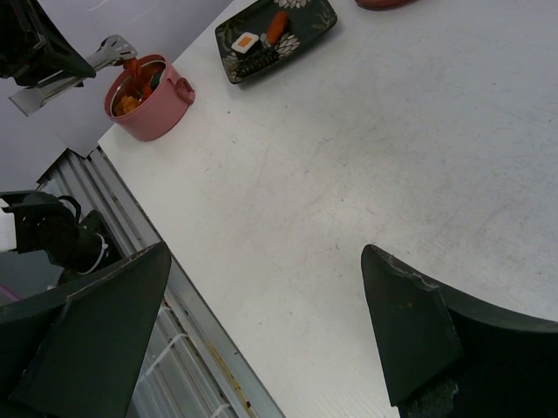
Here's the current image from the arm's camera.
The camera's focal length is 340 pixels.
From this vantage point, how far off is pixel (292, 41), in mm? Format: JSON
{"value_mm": 549}
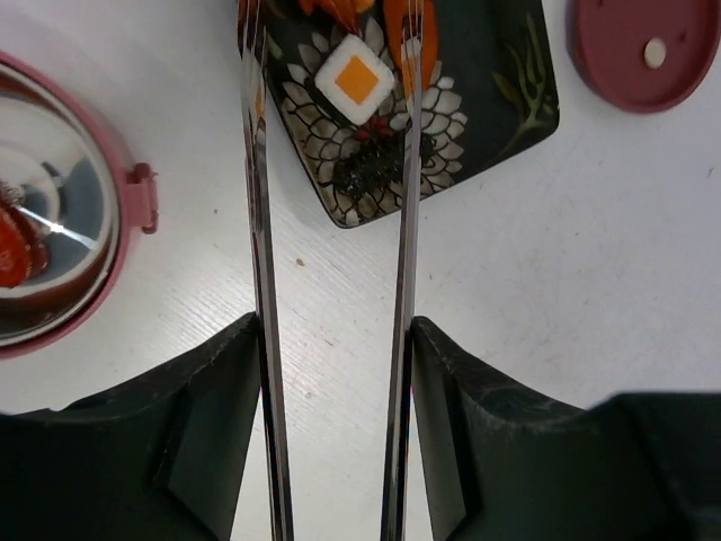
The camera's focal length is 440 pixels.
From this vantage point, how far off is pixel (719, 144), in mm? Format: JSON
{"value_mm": 417}
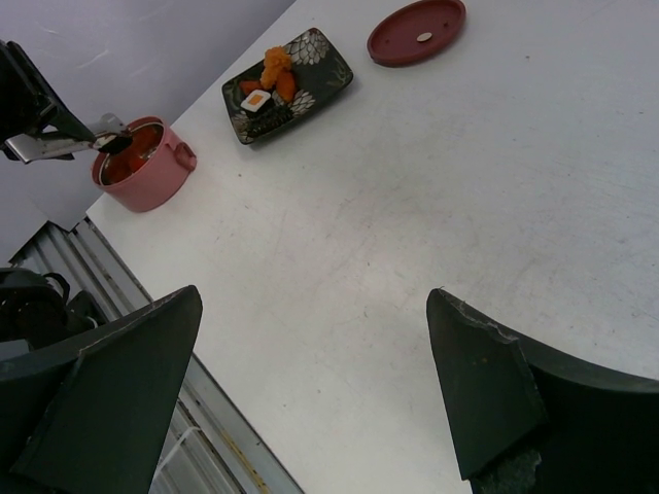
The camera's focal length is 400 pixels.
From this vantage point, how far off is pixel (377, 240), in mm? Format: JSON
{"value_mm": 446}
